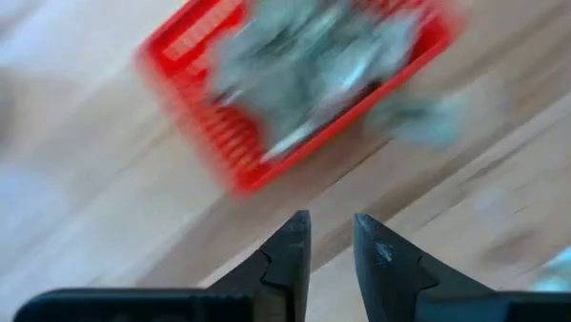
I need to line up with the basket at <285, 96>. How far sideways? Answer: Should be 1.0 in left.
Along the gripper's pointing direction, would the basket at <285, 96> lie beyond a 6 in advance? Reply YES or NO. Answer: NO
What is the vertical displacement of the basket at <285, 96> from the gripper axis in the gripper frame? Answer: Around 1.4 in up, I think.
